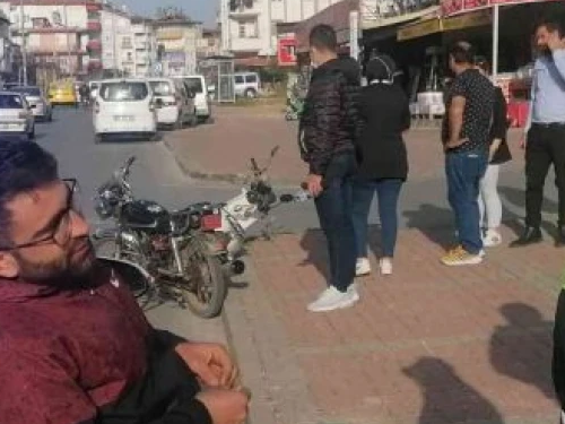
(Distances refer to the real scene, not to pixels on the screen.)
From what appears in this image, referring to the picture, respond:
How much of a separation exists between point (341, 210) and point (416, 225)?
186 inches

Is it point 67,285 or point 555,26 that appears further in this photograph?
point 555,26

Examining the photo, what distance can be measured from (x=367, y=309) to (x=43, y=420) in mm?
6362

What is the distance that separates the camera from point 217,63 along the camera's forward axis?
7704 centimetres

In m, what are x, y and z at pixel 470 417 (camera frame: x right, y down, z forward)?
(0.88, 0.97, 5.84)

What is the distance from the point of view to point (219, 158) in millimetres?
23381

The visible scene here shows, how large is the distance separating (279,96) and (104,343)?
64.1 meters

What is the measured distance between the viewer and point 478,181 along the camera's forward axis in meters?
9.52

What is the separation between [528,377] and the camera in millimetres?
6516

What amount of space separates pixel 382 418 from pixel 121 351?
12.3 ft

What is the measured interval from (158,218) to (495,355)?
295 cm

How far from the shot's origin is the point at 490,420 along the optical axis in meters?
5.77

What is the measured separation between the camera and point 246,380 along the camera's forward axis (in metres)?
6.85

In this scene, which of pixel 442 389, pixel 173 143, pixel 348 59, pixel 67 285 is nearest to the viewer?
pixel 67 285

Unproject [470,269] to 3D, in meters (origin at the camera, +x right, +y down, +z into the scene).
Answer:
(1.46, 0.45, 9.67)

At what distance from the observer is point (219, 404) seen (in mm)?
2428

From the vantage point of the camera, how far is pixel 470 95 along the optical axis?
30.5 ft

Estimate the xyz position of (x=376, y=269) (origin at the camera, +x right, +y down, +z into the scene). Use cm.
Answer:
(75, 46, 988)

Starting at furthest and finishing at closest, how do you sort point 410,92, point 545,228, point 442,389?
point 410,92 → point 545,228 → point 442,389

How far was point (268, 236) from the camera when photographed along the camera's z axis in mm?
12258

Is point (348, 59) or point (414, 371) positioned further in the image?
point (348, 59)

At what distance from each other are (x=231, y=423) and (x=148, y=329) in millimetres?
295

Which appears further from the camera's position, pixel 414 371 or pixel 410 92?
pixel 410 92
